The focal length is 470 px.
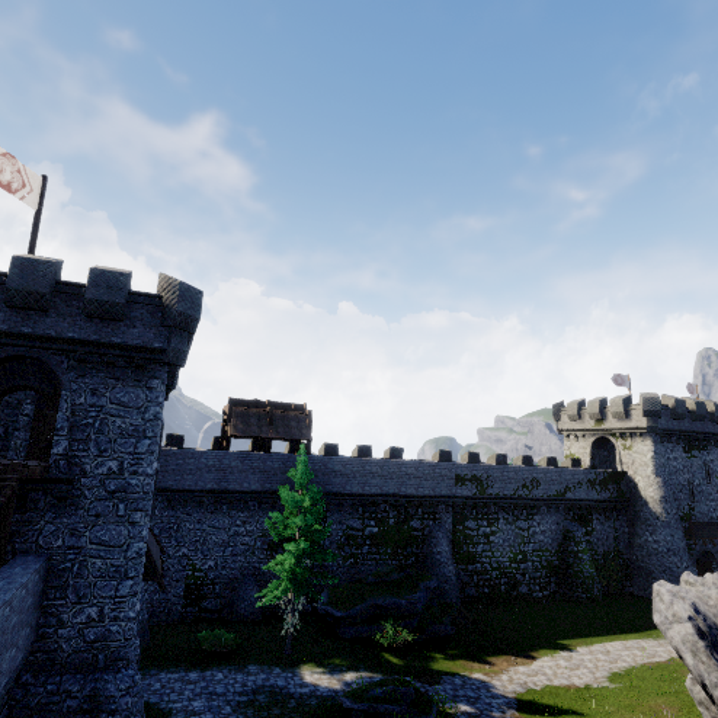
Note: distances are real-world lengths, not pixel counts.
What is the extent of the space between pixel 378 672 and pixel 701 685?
13032mm

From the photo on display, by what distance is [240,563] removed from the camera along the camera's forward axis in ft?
101

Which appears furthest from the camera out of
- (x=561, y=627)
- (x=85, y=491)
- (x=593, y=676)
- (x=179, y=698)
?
(x=561, y=627)

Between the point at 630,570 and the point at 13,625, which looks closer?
the point at 13,625

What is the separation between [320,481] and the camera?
33.4 m

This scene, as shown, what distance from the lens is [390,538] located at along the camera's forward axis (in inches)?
1394

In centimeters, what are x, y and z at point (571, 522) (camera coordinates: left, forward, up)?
(-1816, 4224, -1418)

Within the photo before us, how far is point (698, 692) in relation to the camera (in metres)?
20.0

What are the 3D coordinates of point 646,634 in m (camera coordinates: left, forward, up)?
(-18.46, 32.29, -17.94)

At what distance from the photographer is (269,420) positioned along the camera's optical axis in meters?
33.5

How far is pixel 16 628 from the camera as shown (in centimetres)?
1205

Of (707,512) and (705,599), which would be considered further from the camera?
(707,512)

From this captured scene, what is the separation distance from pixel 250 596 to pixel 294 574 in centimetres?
770

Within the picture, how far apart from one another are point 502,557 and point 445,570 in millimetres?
6375

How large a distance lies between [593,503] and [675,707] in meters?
22.9

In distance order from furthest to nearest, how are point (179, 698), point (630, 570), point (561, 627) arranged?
point (630, 570), point (561, 627), point (179, 698)

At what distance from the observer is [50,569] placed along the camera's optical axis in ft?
49.9

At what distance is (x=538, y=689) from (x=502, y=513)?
16904 mm

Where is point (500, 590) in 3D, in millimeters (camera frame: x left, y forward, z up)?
(-11056, 38437, -18484)

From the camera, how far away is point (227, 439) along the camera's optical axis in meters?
32.1

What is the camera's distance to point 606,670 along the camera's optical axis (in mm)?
25871

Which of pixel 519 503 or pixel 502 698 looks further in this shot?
pixel 519 503

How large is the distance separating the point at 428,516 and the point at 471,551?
4752mm
